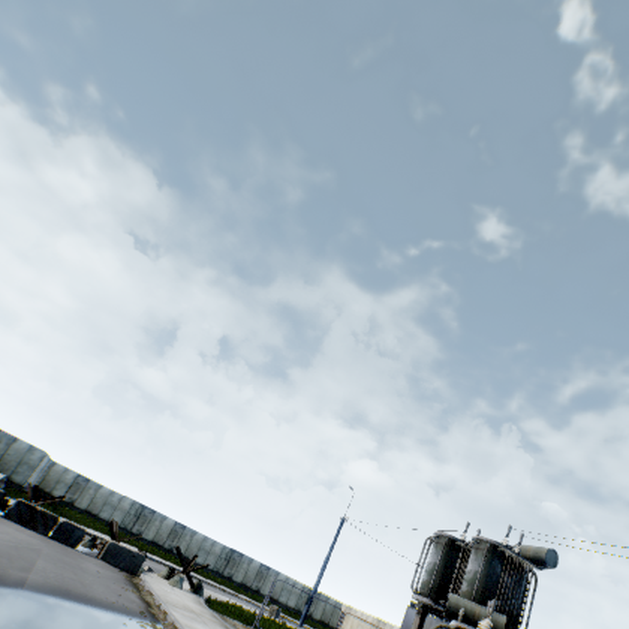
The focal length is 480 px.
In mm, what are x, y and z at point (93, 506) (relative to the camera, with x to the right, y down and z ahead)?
(-22171, 19881, 47206)

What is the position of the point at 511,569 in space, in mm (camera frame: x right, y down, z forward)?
(7695, 10034, 17091)

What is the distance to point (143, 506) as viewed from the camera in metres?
49.0

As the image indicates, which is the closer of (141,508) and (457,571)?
(457,571)

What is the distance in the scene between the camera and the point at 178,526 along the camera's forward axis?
49.7m

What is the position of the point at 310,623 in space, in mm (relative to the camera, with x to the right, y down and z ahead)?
(-300, 31556, 44630)

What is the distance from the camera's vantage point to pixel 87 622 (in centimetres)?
887

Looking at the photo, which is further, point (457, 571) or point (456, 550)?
point (456, 550)

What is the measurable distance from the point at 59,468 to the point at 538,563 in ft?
150

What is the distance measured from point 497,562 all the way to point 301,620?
17.4m

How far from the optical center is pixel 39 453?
3657 cm

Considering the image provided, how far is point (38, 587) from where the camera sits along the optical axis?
985cm

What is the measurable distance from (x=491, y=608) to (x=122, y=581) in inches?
498

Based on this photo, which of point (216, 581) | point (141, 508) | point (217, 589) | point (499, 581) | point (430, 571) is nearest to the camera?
point (499, 581)

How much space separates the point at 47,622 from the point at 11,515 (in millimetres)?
14196

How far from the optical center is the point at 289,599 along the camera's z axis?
51.7 m

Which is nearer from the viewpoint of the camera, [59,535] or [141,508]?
[59,535]

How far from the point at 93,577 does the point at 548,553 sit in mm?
16852

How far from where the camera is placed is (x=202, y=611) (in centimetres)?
1661

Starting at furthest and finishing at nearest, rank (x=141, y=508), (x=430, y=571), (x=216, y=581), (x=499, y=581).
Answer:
(x=141, y=508) → (x=216, y=581) → (x=430, y=571) → (x=499, y=581)

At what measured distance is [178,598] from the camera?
17296 mm

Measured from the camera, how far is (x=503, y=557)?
17.1 meters

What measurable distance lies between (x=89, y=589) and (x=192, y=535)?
138 feet
